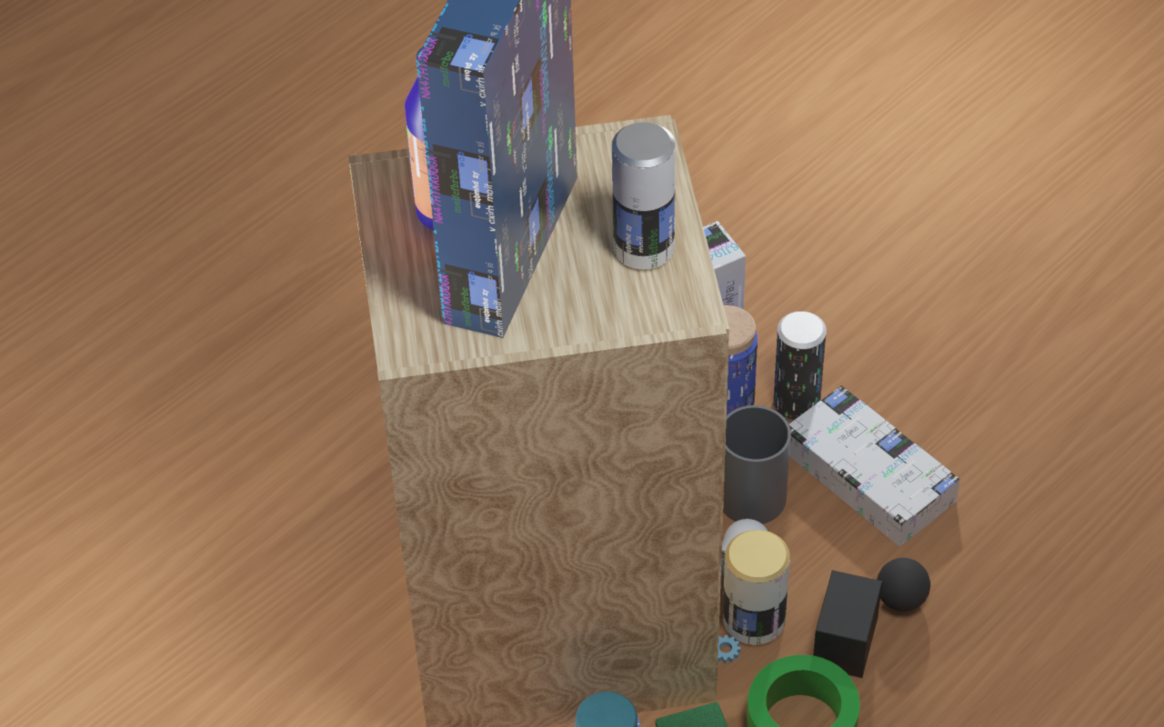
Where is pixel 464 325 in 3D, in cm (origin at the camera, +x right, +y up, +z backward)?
(-10.0, 3.2, -208.3)

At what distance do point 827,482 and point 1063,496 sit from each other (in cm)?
25.8

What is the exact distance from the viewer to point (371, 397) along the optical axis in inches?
110.02

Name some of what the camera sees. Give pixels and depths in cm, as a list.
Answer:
- ball [904,584]: 255.0 cm
- box [847,622]: 250.1 cm

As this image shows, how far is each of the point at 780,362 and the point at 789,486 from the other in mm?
138

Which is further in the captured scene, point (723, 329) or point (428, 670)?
point (428, 670)

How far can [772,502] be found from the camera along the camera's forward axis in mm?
2643

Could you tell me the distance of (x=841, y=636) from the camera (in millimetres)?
2491

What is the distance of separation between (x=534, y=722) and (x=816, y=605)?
1.085 ft

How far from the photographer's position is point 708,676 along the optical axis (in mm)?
2486

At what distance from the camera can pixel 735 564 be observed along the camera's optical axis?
97.85 inches

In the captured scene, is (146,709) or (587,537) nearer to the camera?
(587,537)

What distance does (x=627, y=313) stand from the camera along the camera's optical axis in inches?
82.44

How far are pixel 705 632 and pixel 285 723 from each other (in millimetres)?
449

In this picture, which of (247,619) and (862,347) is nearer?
(247,619)

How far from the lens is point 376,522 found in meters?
2.682

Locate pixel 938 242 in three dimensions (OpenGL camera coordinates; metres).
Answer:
(0.425, 0.145, -2.927)

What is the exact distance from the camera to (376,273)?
213.0cm
